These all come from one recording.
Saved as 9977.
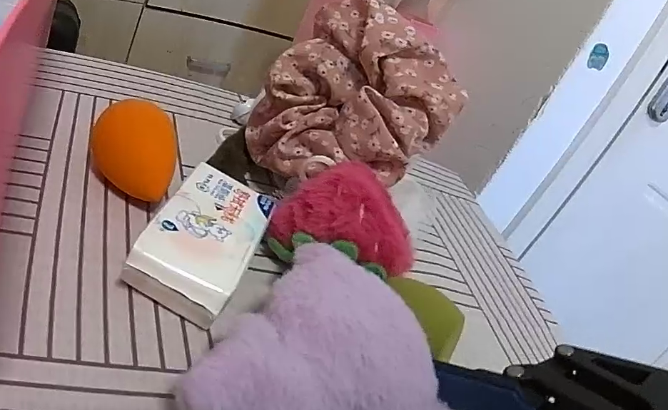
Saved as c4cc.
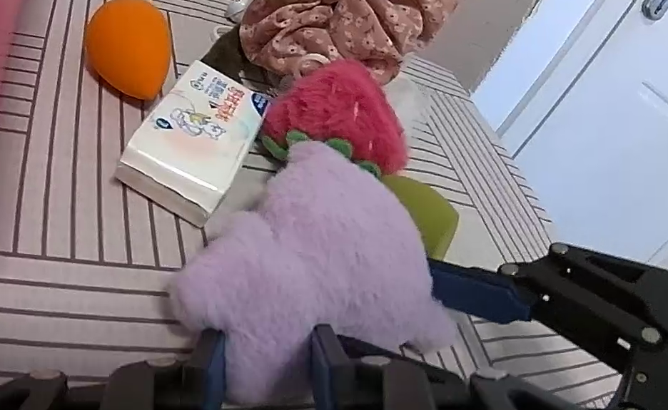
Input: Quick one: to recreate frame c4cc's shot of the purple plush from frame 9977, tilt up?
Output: no
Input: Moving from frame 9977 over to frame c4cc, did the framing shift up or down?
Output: down
